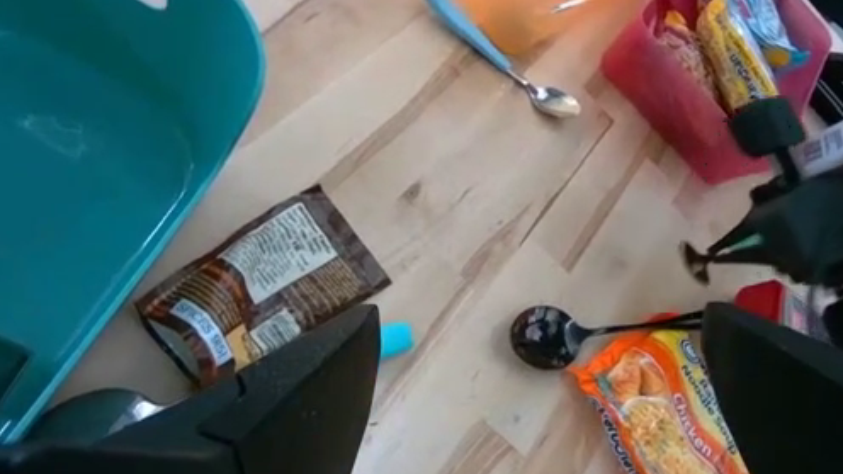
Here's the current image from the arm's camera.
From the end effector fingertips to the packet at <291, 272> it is 24 cm.
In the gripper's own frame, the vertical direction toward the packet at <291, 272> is down.
